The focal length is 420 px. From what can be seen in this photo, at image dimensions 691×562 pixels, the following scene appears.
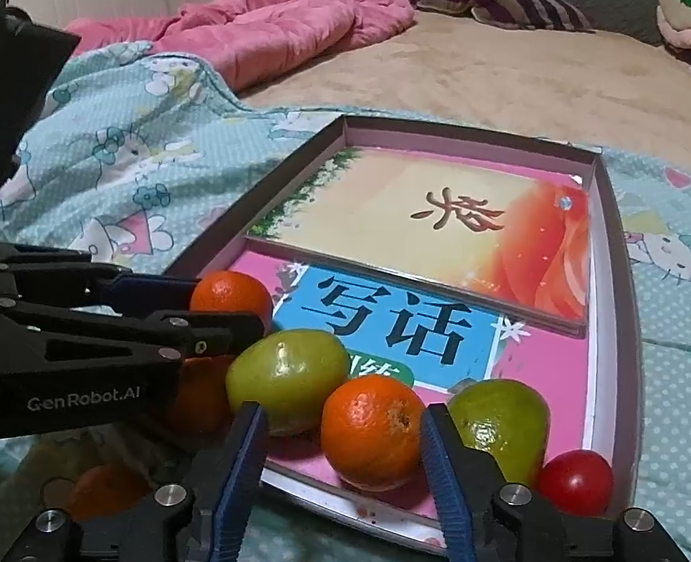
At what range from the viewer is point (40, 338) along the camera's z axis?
0.299 ft

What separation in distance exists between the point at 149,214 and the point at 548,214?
288mm

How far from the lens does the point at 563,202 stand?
0.266m

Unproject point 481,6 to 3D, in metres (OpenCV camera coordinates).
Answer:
(0.434, -0.895, 1.112)

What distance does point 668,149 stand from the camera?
0.373 metres

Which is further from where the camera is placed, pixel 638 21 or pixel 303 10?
pixel 638 21

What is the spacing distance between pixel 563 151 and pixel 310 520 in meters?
0.313

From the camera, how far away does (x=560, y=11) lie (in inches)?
41.77

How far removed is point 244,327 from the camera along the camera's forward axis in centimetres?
17.4

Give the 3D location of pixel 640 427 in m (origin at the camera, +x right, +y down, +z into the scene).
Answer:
(0.108, 0.052, 0.120)

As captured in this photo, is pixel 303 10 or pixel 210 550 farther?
pixel 303 10

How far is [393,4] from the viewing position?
1.038 metres

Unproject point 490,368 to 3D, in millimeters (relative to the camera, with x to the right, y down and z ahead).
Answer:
(66, 39, 182)

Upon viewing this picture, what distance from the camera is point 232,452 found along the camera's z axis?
0.088m

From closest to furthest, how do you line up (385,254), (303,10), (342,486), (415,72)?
(342,486) < (385,254) < (415,72) < (303,10)

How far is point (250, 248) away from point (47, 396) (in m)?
0.191

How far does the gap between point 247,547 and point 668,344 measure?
0.730 ft

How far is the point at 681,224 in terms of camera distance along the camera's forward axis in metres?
0.256

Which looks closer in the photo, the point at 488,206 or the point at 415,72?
the point at 488,206

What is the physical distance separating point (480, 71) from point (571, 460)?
2.102ft

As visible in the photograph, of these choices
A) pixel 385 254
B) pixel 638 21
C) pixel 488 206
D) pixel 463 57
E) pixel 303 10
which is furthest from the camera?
pixel 638 21

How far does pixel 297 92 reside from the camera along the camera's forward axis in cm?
53.7

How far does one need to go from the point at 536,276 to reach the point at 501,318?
0.110 feet
